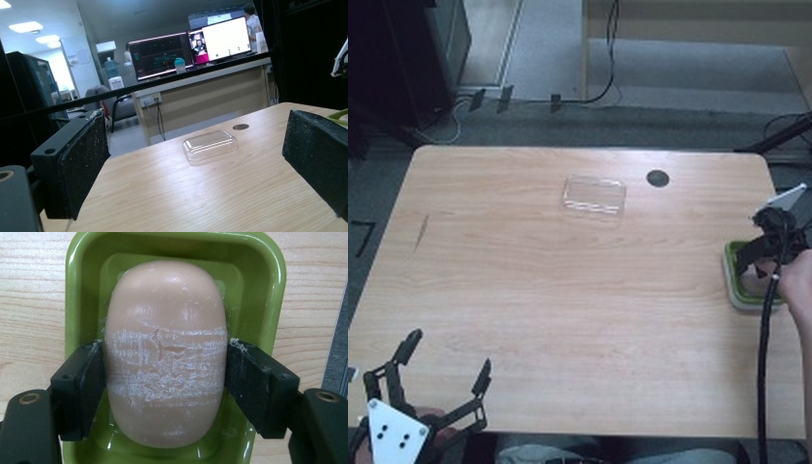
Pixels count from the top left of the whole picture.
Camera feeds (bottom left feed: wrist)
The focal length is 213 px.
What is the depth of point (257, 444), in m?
0.140
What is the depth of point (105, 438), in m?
0.116
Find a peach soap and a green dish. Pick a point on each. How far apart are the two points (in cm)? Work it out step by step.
Peach soap: pixel (164, 354), depth ≈ 7.9 cm
Green dish: pixel (83, 280), depth ≈ 9.2 cm
Difference in the image plane ≈ 4.7 cm
Depth difference = 9.2 - 7.9 = 1.3 cm
Total distance = √(difference in the image plane² + depth difference²) = √(4.7² + 1.3²) = 4.9 cm
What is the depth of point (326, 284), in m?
0.121
